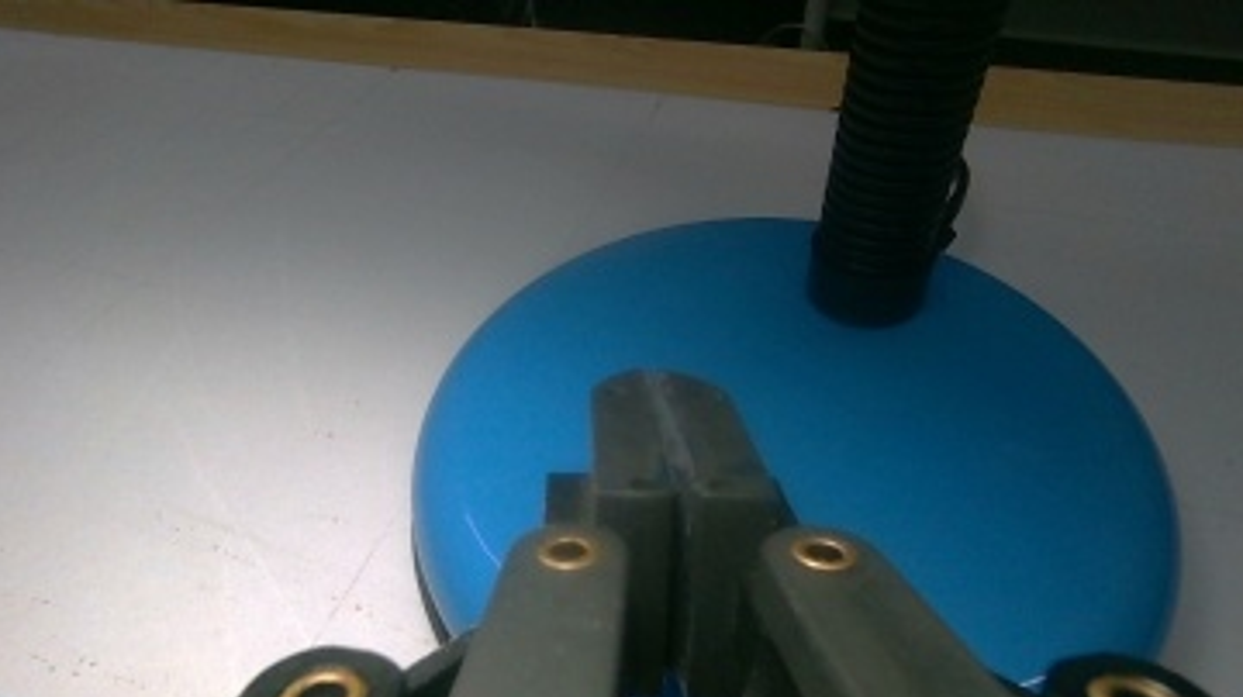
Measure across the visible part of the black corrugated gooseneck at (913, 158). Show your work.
True span ≈ 2.4 cm
Edges: (835, 140), (963, 170)
Span in the image = √((963 − 835)² + (170 − 140)²) = 131 px
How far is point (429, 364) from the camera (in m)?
0.194
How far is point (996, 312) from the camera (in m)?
0.155
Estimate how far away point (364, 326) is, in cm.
20.6
